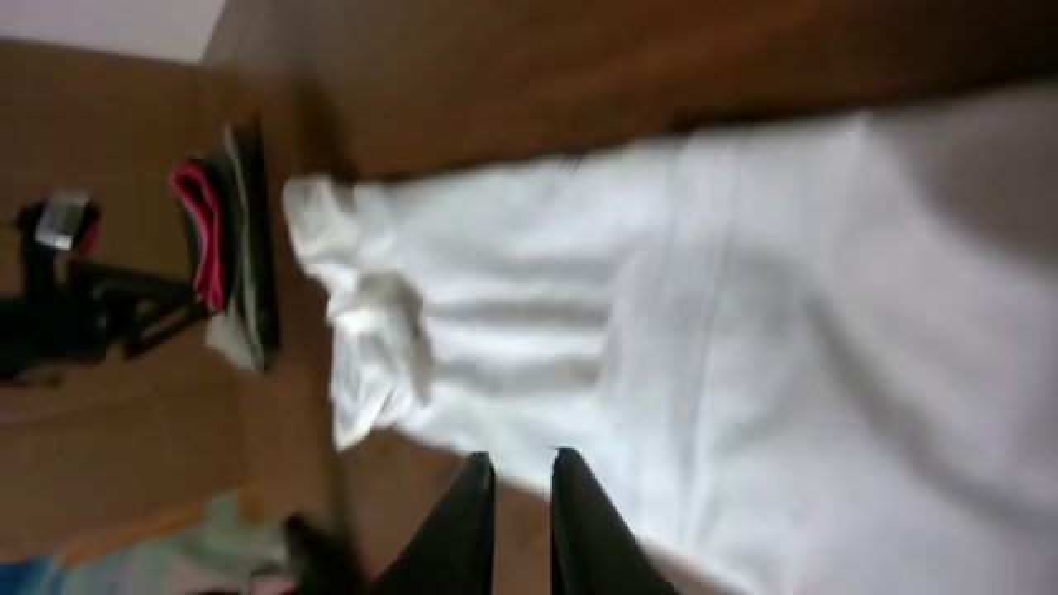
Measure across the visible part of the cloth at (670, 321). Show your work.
Actual span ≈ 17.2 cm
Opposite edges: (670, 139), (670, 561)
Apparent span = 561 − 139 = 422 px
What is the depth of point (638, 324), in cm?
22.1
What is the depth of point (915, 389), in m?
0.147
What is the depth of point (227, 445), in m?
1.021
